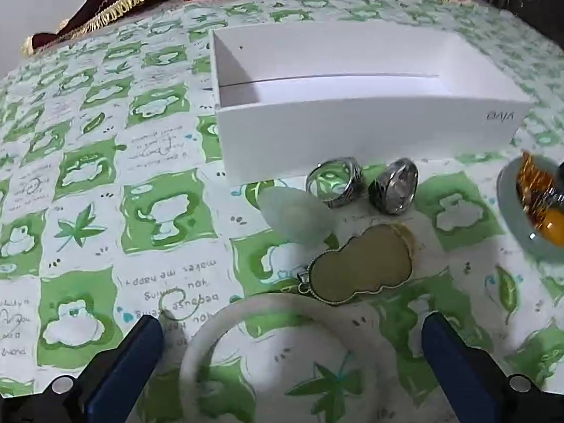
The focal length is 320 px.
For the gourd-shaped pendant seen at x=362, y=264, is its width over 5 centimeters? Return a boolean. false
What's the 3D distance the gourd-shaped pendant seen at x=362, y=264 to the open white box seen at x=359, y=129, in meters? That's roughly 0.06 meters.
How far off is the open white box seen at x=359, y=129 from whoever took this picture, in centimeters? Depth: 14 centimeters.
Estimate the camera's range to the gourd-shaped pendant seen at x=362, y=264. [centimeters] Roughly 13 centimeters.
